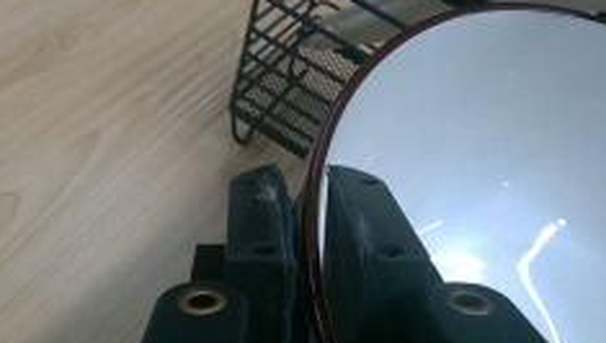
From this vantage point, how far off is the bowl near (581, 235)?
178 millimeters
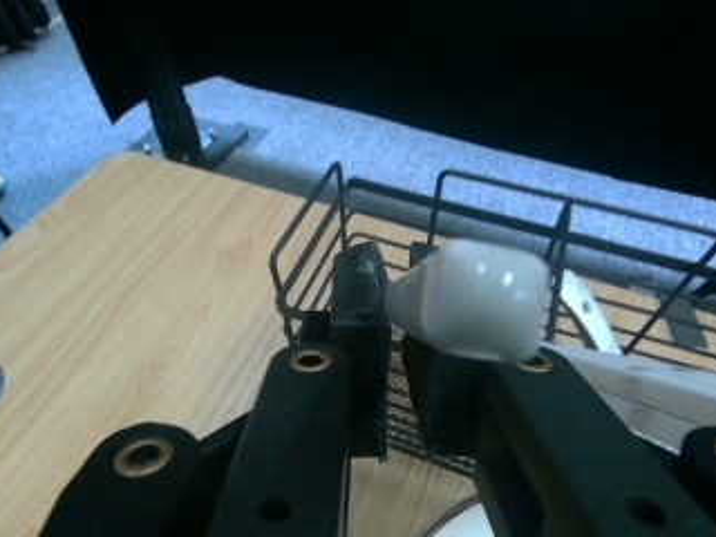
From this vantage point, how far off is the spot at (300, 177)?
1399 millimeters
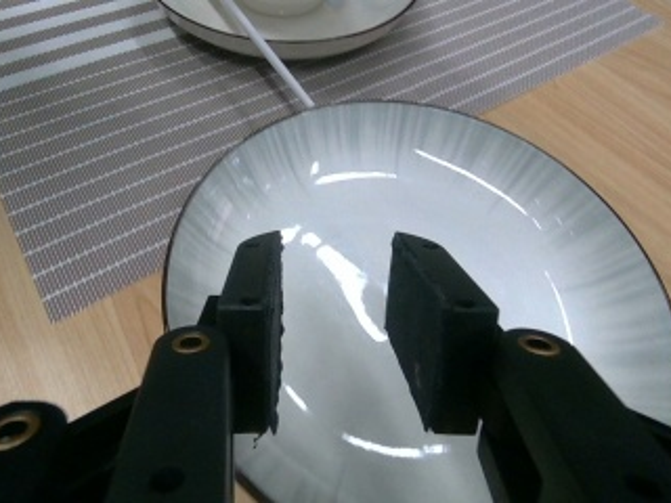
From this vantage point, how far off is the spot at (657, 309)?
173 millimeters
